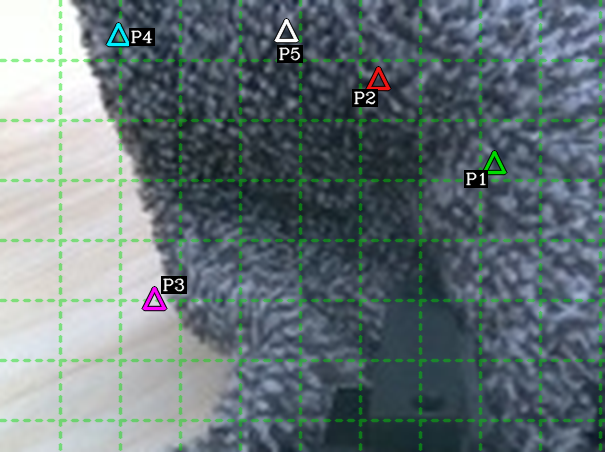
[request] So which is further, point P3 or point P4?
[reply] point P3
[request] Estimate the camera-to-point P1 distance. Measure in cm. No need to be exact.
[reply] approx. 7 centimetres
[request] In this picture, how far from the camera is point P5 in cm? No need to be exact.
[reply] approx. 8 centimetres
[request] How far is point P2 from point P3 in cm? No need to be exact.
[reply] approx. 10 centimetres
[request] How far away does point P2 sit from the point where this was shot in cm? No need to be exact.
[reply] approx. 8 centimetres
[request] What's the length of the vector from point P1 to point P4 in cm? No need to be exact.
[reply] approx. 4 centimetres
